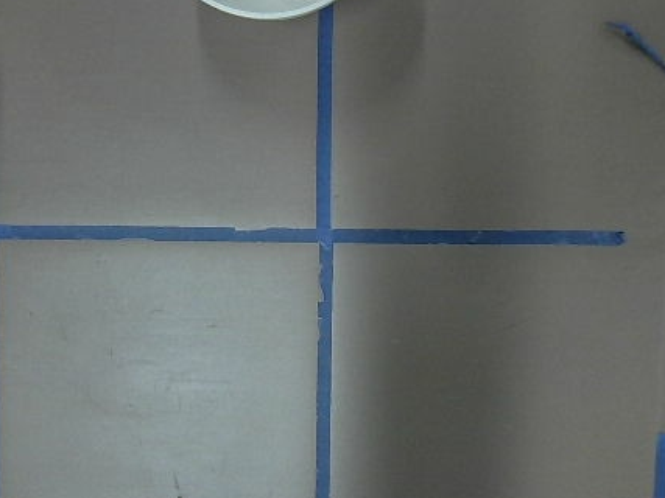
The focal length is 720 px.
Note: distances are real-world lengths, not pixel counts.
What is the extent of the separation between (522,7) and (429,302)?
0.690ft

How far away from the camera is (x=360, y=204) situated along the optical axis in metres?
0.501

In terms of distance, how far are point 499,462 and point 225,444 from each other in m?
0.197

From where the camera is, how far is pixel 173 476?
519 mm

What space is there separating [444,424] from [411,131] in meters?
0.208

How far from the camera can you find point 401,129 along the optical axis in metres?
0.497

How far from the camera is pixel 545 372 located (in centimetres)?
50.8

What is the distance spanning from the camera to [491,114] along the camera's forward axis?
49.5 cm

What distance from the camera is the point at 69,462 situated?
20.44 inches

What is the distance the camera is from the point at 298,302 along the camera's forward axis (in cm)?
50.7

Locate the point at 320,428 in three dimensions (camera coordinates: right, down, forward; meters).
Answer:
(-0.009, 0.129, 0.514)

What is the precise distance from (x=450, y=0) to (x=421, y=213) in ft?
0.476

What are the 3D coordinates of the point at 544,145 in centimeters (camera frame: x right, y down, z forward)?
(14.5, -7.1, 49.5)

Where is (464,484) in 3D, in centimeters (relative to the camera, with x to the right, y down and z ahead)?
(9.5, 16.9, 51.6)

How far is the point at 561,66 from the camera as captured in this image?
1.612 feet

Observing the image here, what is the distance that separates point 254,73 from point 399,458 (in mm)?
290

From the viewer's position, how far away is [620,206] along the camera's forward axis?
498mm

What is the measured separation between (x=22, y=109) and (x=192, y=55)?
12.5 cm
